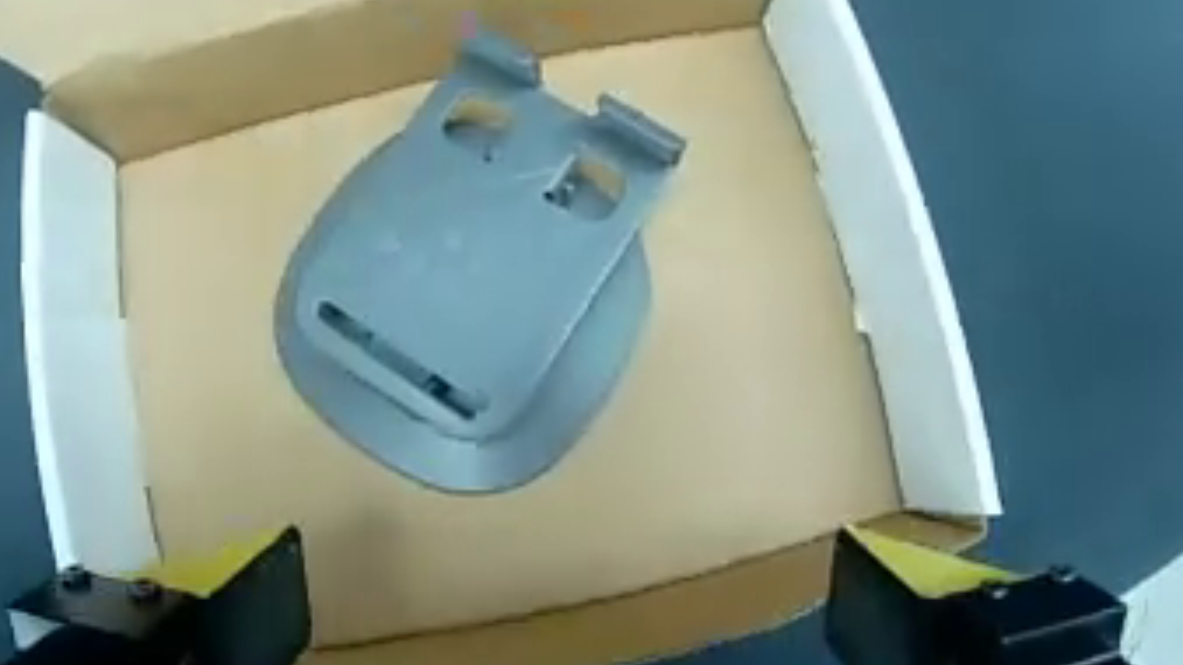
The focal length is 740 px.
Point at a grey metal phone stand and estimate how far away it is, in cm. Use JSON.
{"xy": [467, 302], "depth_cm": 16.8}
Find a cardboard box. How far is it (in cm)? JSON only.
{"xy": [481, 663], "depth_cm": 14.5}
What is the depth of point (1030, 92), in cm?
20.0
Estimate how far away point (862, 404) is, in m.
0.178
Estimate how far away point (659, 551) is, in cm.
17.1
